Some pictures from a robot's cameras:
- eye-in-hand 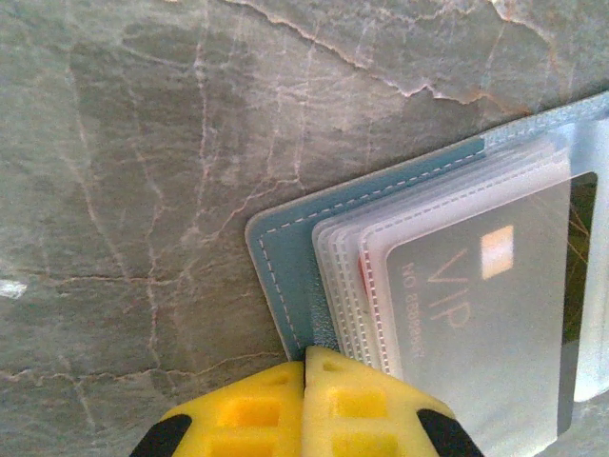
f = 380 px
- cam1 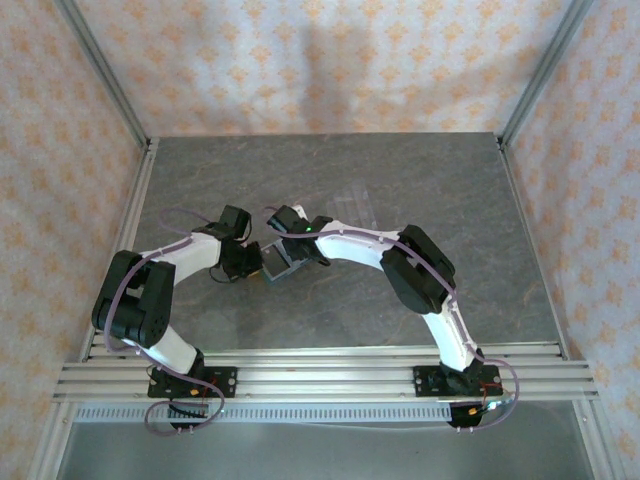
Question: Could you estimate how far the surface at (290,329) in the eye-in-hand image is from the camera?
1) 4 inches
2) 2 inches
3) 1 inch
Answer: 1

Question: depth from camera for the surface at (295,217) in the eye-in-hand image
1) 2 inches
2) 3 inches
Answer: 2

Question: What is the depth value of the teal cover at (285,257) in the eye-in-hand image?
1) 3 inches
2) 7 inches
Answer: 1

